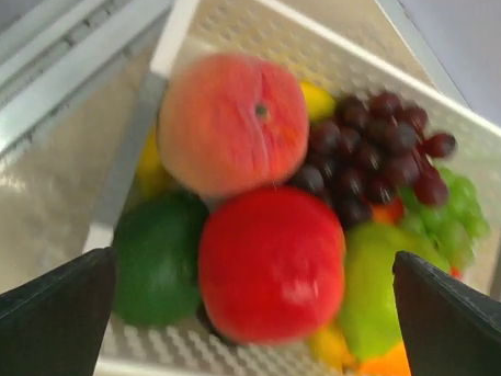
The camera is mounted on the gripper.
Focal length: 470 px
With columns numbered from the left edge, is the column shift that would bring the green pear at (371,283) to the centre positive or negative? -> negative
Suppose a calibration error shifted a marker from the red apple at (272,261) to the green pear at (371,283). In which direction is the shift, right or left? -> right
